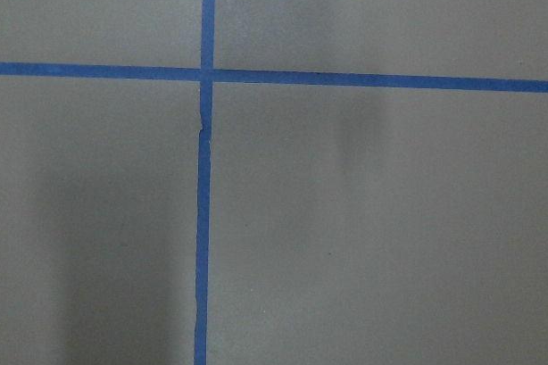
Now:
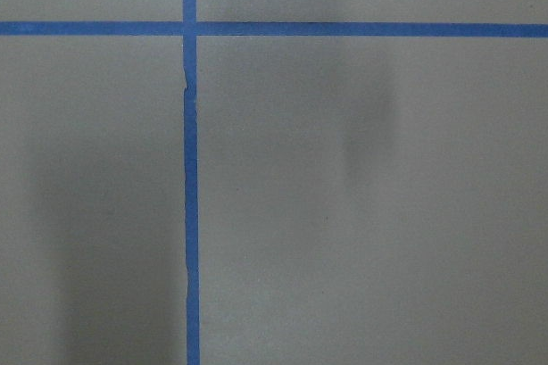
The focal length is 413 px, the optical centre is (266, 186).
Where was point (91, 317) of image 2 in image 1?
[103, 344]
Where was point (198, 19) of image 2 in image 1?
[215, 66]
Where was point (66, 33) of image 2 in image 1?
[90, 75]
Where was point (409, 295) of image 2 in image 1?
[404, 328]
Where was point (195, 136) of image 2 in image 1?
[207, 174]
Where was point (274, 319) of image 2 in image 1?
[277, 349]
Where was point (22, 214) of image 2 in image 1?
[41, 244]
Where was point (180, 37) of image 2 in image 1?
[197, 82]
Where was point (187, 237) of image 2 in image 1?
[198, 269]
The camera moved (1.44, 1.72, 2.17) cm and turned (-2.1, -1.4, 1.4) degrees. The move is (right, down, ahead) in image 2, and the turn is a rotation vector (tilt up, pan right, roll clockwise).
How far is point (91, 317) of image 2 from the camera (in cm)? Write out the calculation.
Same point in image 1: (103, 344)
Lens distortion: small
With the camera's turn undone = (103, 344) rotated by (2.1, 1.4, -1.4) degrees = (120, 329)
Parallax in x = 120 - 91 = 29 px
Pixels from centre = 120 - 266 = -146 px
Depth = (focal length · move right - pixels from centre · move ahead) / parallax = (413 · 1.44 - (-146) · 2.17) / 29 = (594.72 - (-316.82)) / 29 = 911.54 / 29 = 31.4 cm
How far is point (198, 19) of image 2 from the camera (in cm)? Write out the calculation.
Same point in image 1: (215, 66)
Lens distortion: small
With the camera's turn undone = (215, 66) rotated by (2.1, 1.4, -1.4) degrees = (222, 51)
Parallax in y = 51 - 19 = 32 px
Pixels from centre = 51 - 186 = -135 px
Depth = (focal length · move down - pixels from centre · move ahead) / parallax = (413 · 1.72 - (-135) · 2.17) / 32 = (710.36 - (-292.95)) / 32 = 1003.31 / 32 = 31.4 cm
